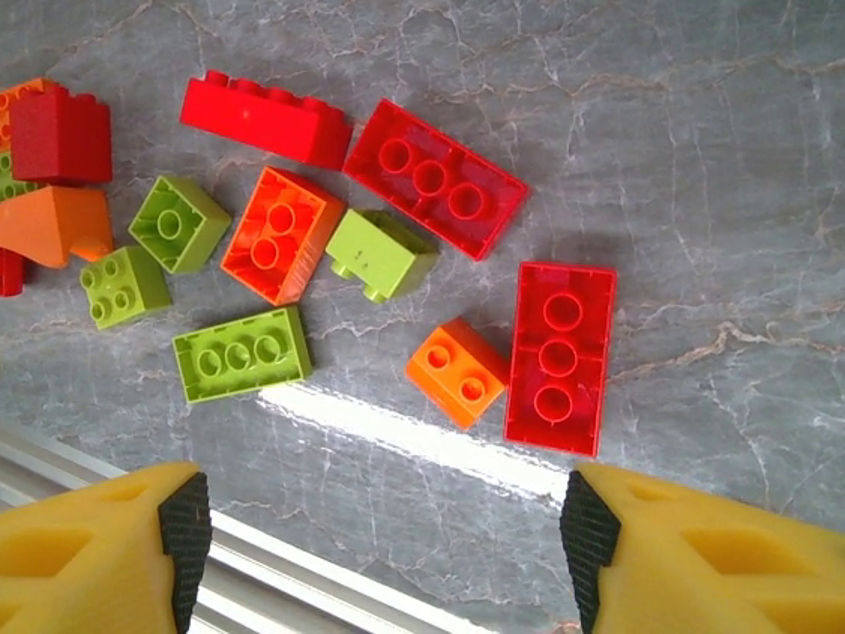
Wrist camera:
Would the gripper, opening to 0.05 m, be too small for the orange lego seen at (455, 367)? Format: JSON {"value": false}
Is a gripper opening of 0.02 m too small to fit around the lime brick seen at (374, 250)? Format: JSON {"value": true}
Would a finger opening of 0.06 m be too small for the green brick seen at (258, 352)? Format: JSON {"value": false}
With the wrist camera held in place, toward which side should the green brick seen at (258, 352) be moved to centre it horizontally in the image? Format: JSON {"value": "right"}
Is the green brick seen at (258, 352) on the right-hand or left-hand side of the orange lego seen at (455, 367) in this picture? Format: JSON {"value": "left"}
